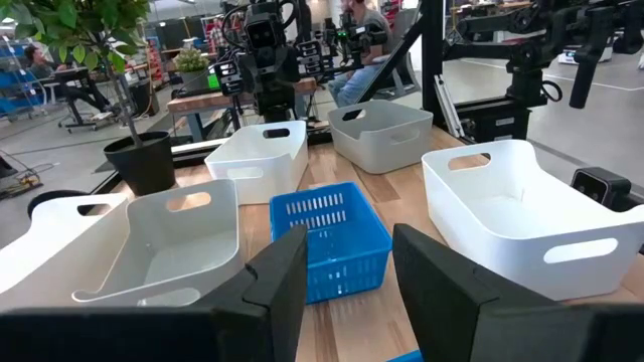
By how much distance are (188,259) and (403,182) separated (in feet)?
1.116

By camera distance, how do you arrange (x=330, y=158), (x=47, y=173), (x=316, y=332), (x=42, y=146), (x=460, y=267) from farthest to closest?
1. (x=42, y=146)
2. (x=47, y=173)
3. (x=330, y=158)
4. (x=316, y=332)
5. (x=460, y=267)

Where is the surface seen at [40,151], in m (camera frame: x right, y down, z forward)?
(-3.836, -0.440, 4.353)

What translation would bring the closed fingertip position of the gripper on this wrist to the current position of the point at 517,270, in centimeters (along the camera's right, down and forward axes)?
(14.7, 5.2, 15.4)

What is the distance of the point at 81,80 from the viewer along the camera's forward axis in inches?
183.92

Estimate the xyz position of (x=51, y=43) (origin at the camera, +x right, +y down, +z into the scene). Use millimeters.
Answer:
(-411, -212, 486)

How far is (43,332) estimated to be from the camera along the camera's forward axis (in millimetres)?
34

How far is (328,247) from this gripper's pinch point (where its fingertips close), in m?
0.295

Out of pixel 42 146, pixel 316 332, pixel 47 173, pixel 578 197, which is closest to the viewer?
pixel 316 332

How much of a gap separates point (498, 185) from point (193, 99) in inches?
64.49

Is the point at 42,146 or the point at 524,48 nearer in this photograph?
the point at 524,48

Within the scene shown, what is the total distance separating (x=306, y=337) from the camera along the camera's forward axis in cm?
29.0

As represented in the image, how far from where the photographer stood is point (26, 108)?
4.604 metres

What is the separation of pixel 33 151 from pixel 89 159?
1380mm

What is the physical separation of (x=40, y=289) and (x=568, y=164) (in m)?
2.915

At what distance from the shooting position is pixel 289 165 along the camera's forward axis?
0.505 metres

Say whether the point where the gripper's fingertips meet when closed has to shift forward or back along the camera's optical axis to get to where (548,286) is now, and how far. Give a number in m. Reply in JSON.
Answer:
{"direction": "forward", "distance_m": 0.164}

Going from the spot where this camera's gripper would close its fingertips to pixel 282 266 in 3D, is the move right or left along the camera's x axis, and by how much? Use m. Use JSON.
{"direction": "left", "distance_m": 0.020}

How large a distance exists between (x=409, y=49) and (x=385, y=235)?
533 mm

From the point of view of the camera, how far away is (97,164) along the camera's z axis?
11.568 feet

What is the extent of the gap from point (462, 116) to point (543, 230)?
1.541ft

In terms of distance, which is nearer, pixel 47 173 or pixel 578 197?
pixel 578 197

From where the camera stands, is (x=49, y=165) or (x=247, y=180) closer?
(x=247, y=180)

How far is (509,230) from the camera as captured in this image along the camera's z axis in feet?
1.243

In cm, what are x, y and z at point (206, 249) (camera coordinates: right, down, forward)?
(-15.5, 8.7, 42.8)

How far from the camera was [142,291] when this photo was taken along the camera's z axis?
0.878ft

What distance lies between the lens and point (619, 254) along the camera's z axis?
10.23 inches
